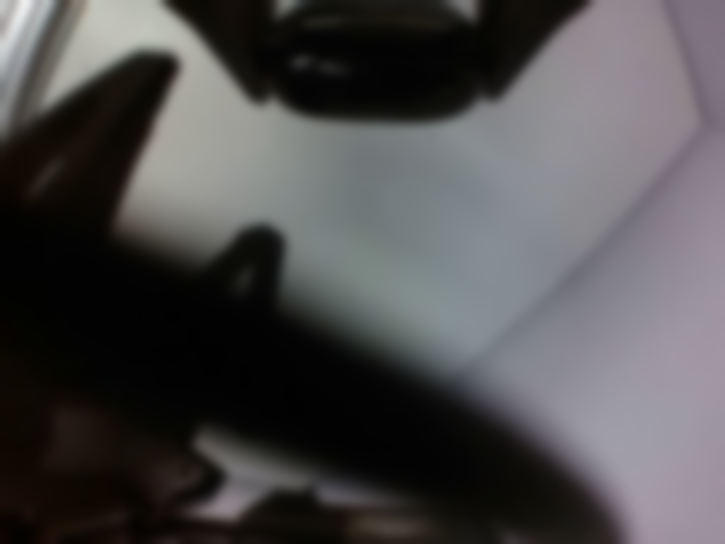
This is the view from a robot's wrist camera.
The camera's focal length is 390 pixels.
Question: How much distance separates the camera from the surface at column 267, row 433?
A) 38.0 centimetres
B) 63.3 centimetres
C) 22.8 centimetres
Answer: B)

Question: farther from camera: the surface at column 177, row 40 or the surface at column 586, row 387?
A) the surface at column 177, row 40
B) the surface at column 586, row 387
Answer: B)

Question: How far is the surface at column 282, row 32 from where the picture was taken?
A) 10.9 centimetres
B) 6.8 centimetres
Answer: B)

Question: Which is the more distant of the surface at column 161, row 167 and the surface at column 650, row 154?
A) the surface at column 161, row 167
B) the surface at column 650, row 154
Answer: B)

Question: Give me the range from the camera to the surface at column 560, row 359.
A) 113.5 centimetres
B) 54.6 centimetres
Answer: B)

